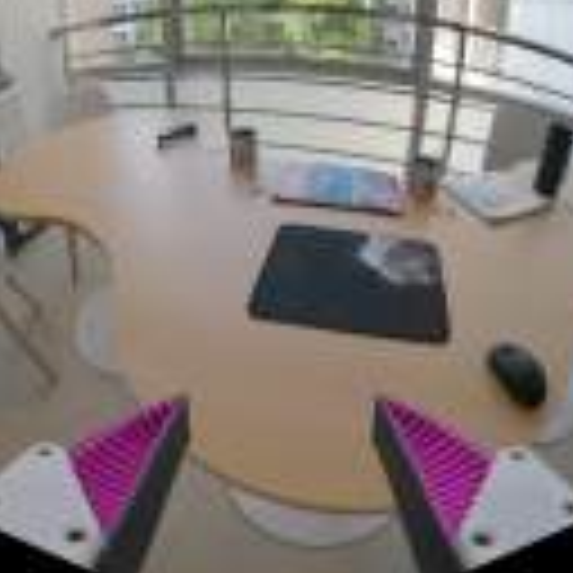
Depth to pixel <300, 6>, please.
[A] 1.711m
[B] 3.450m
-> A
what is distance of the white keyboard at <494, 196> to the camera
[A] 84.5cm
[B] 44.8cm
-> A
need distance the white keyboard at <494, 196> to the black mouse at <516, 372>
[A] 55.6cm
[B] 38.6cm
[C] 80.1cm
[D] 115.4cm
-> A
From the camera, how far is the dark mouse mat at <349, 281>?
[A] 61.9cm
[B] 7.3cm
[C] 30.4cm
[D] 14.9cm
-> A
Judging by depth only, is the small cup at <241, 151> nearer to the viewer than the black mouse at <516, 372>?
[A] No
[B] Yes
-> A
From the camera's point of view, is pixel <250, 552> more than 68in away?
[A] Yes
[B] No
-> B
